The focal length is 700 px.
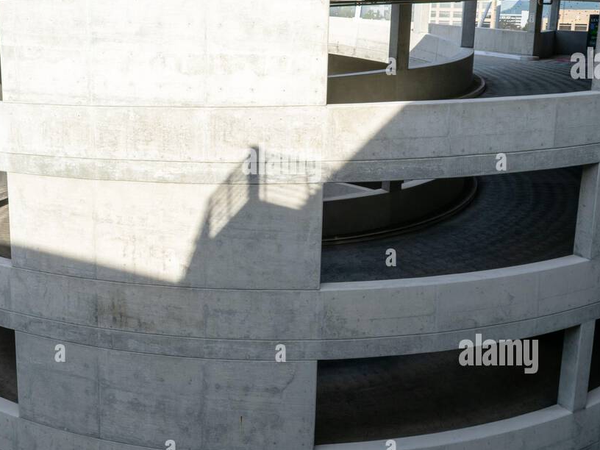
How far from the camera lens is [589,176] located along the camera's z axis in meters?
13.9

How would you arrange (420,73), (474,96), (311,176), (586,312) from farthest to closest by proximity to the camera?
(474,96) → (420,73) → (586,312) → (311,176)

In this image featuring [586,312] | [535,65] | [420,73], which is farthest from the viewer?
[535,65]

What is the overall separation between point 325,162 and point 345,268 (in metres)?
4.95

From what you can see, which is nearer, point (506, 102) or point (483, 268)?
point (506, 102)

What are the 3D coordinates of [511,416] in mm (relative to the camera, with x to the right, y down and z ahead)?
(4675, 4231, 15827)

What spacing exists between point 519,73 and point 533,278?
62.4ft

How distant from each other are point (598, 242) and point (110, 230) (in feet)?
31.3

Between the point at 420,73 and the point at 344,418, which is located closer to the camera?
the point at 344,418

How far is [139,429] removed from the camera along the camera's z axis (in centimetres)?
1358

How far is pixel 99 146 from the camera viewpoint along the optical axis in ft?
40.4

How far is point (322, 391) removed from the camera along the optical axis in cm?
1671

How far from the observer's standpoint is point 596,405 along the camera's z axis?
1541cm

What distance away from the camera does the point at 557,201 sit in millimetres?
21972

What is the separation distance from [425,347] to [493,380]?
4.70 meters

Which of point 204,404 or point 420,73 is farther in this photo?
point 420,73

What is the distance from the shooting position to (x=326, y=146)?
39.6 ft

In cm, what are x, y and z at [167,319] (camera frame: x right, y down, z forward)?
(-244, 173, 1290)

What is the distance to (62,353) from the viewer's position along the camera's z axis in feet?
44.7

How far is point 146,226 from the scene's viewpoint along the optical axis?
41.2ft

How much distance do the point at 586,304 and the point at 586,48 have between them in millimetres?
25345

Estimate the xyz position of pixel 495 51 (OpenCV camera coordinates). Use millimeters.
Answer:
(10810, -9600, 38757)

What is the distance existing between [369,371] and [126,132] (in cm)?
903
